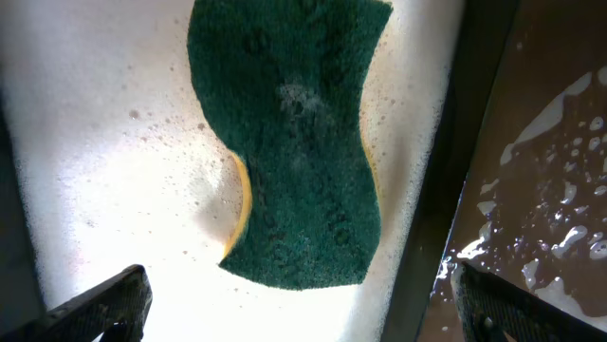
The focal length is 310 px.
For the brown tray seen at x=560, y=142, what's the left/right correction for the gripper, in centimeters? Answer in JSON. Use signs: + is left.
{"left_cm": -12.9}

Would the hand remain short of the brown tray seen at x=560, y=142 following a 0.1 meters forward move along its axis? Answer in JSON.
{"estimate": false}

